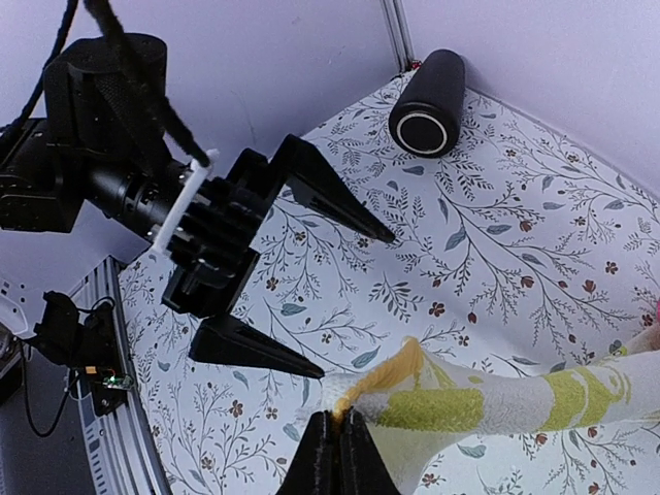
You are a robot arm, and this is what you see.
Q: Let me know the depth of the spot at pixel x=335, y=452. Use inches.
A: Estimated at 2.9 in.
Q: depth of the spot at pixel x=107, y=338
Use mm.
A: Around 464 mm.
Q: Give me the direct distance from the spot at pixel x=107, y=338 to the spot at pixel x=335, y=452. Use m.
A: Best guess: 0.536 m.
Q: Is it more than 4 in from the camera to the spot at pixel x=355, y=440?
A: No.
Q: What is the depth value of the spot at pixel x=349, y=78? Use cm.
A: Maybe 65.4 cm.
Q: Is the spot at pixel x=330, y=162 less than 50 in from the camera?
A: Yes.
